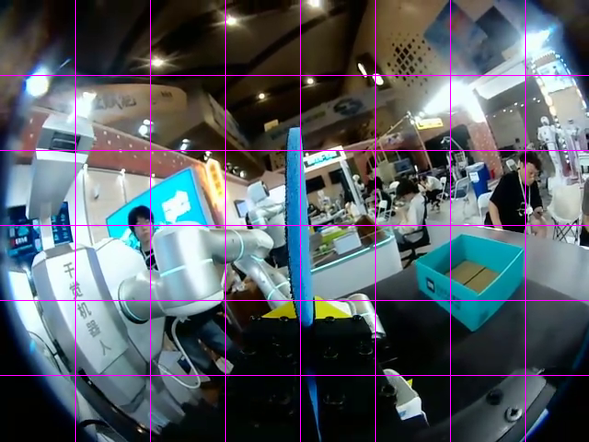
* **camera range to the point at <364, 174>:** 6.88 m
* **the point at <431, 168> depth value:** 5.21 m
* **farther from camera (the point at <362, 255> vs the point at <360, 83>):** the point at <360, 83>
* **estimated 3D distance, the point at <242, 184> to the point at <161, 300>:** 7.34 m
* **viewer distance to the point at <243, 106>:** 4.99 m
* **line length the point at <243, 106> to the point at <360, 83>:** 3.98 m
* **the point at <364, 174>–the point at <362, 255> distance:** 6.14 m
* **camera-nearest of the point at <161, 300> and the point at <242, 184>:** the point at <161, 300>
